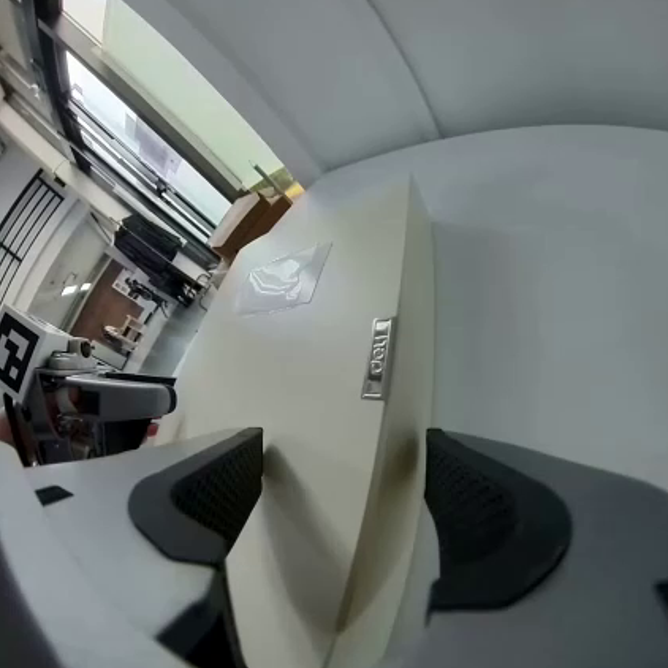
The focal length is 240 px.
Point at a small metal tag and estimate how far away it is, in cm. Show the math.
Pixel: (375, 353)
Edge pixels: (371, 400), (384, 318)
Apparent size = sqrt((384 - 371)^2 + (400 - 318)^2) = 83 px
Actual size ≈ 3.8 cm
Depth = focal length * actual size / apparent size = 240 * 3.8 / 83 = 11.0 cm
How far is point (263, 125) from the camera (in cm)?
45.6
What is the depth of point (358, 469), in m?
0.08
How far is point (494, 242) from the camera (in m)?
0.16
